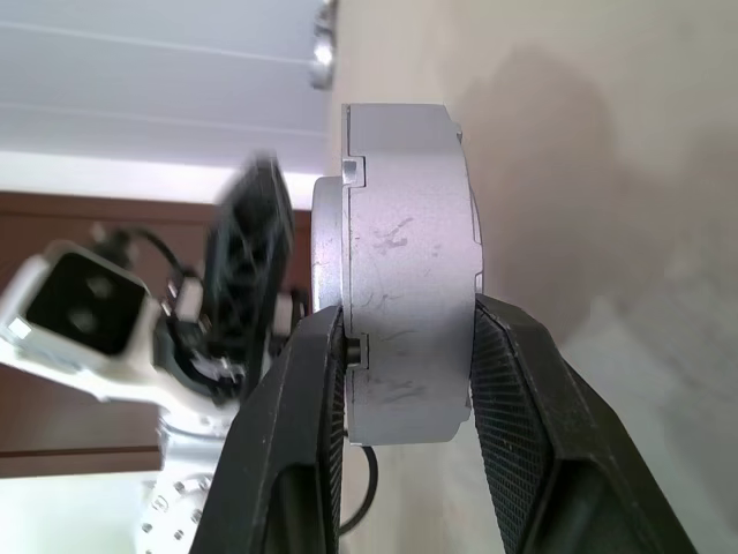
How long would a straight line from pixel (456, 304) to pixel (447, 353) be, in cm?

1.0 centimeters

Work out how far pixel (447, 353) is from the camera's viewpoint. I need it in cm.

9.0 centimeters

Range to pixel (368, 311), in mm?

88 millimeters

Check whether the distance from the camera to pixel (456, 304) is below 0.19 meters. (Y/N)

Y

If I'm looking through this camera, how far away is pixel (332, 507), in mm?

65 millimeters

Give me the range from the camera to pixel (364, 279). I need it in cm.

8.8 centimeters

